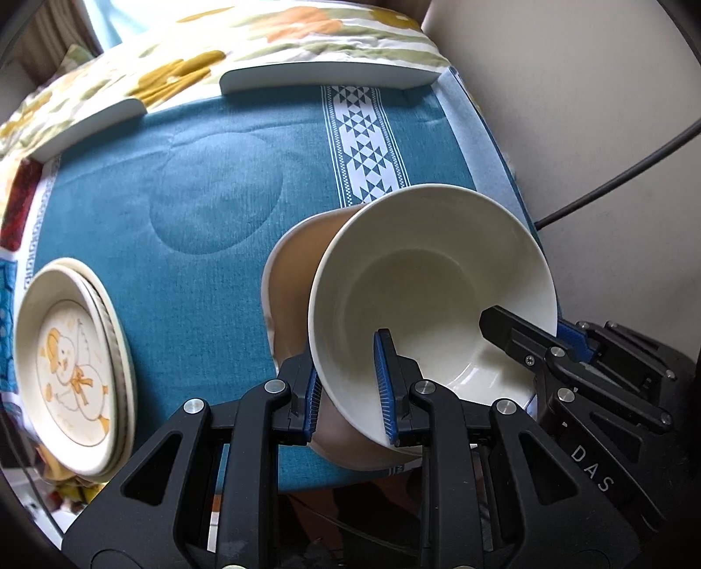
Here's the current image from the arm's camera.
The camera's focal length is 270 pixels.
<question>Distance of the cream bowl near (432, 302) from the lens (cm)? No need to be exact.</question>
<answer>Its depth is about 13 cm.</answer>
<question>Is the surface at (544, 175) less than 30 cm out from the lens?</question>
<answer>no</answer>
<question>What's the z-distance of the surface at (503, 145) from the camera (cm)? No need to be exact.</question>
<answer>Its depth is about 64 cm.</answer>
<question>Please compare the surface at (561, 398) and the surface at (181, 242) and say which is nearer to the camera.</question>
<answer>The surface at (561, 398) is nearer.</answer>
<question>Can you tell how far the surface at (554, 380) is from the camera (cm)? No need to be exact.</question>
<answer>Close to 7 cm.</answer>
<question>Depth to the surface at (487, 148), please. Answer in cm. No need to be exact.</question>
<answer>Close to 21 cm.</answer>
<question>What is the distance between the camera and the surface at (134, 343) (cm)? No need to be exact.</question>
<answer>The depth is 16 cm.</answer>
